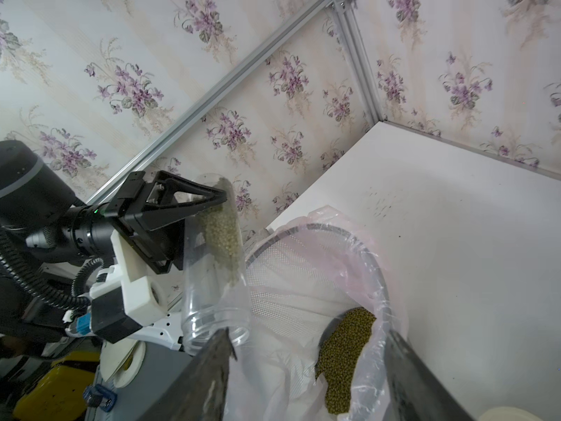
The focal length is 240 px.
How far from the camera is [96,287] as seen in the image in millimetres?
233

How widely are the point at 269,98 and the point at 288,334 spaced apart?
579 mm

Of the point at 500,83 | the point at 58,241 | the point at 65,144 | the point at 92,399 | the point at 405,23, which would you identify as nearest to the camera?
the point at 58,241

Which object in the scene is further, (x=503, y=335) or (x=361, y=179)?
(x=361, y=179)

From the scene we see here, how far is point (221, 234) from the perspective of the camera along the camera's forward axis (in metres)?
0.251

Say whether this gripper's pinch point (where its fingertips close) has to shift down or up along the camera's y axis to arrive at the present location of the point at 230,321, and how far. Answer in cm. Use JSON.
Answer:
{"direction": "down", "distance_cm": 3.3}

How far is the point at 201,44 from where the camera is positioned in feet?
1.911

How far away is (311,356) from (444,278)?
289mm

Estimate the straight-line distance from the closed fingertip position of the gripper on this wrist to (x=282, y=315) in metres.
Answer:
0.319

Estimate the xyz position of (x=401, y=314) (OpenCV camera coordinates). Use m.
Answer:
(0.115, 0.091, 0.211)

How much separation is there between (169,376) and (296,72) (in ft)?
2.858

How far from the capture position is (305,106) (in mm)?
741

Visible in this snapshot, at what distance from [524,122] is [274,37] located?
596mm

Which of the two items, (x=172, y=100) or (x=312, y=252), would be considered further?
(x=172, y=100)

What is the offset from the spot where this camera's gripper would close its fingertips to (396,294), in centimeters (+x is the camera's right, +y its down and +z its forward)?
(10.2, 2.6, 12.4)

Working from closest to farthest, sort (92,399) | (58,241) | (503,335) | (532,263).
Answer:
(58,241) → (503,335) → (532,263) → (92,399)

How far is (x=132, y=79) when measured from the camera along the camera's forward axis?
0.574 m

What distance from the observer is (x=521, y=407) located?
0.286 metres

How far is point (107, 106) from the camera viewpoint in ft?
1.903

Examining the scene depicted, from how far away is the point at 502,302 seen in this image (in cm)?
35.4

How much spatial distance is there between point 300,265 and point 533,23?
0.528m

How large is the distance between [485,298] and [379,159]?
1.441ft

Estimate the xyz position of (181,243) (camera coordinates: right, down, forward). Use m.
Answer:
(-0.111, 0.035, 0.284)

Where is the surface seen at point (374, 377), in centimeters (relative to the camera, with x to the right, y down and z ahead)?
(7.5, 12.3, 18.0)

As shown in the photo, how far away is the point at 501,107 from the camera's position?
1.490ft

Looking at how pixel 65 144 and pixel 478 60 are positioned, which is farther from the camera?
pixel 65 144

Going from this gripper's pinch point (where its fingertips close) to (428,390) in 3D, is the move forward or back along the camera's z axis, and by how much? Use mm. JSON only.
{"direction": "back", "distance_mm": 34}
